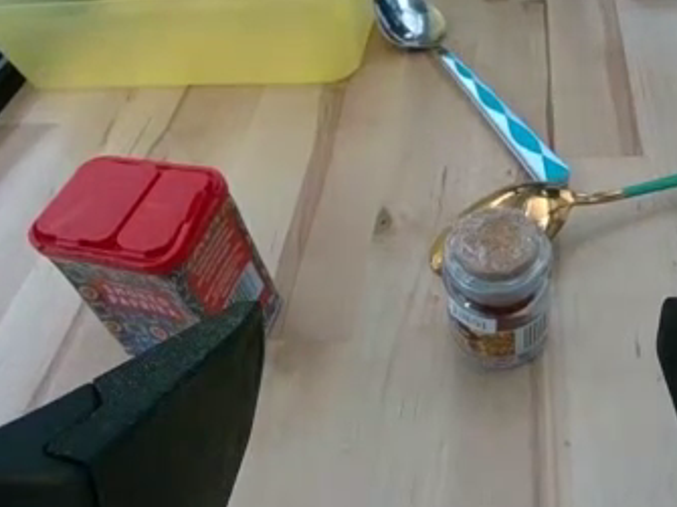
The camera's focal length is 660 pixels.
If the lid near column 122, row 219 is struck on the side facing away from the small spice jar near column 500, row 245, which way does it get knocked from the camera's view, right or left?
Answer:
Right
Suppose someone exchanges the positions of the small spice jar near column 500, row 245 and the lid near column 122, row 219; where would the lid near column 122, row 219 sit relative to the small spice jar near column 500, row 245 in the photo, right or left?
Answer:
Right
